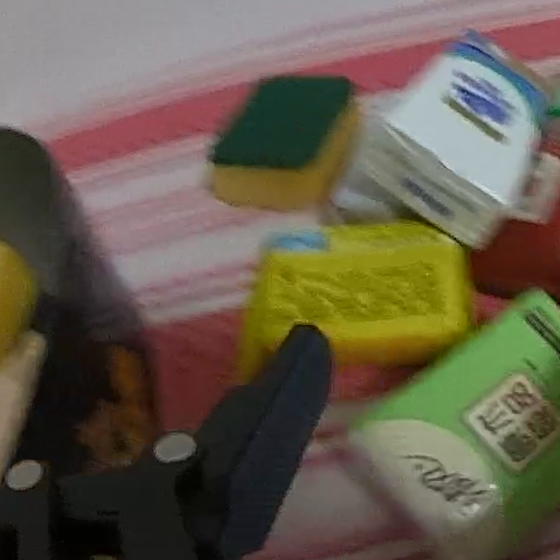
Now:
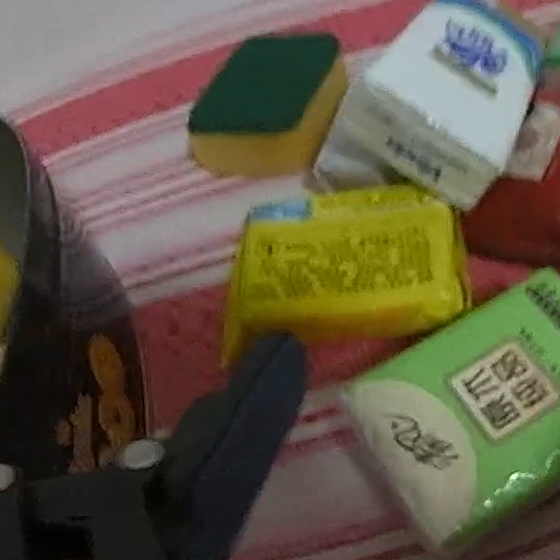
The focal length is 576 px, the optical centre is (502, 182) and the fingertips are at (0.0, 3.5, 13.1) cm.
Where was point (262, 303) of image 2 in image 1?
[280, 327]
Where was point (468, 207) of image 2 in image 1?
[476, 245]
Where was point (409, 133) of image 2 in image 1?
[422, 174]
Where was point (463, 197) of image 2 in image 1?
[472, 236]
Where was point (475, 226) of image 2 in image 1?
[481, 263]
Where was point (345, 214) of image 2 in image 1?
[360, 248]
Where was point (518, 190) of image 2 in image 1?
[522, 232]
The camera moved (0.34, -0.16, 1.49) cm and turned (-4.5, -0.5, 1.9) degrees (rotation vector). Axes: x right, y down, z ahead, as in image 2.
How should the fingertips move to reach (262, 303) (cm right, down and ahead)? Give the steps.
Match in image 1: (280, 327)
Lens distortion: significant, but it mostly cancels in the depth
With the camera's turn undone = (280, 327) rotated by (4.5, 0.5, -1.9) degrees = (294, 286)
Shift in x = 294 - 262 = 32 px
Pixels from centre = 294 - 502 = -208 px
Depth = (focal length * move right - pixels from centre * move ahead) / shift = (576 * 0.34 - (-208) * 1.49) / 32 = (195.84 - (-309.92)) / 32 = 505.76 / 32 = 15.8 cm
Right of the camera: about -7.1 cm
Down from the camera: about 3.6 cm
Offset = (right, down, depth) - fingertips = (-7.1, 3.6, 15.8) - (0.0, 3.5, 13.1) = (-7.1, 0.1, 2.7) cm
Between the fingers? no
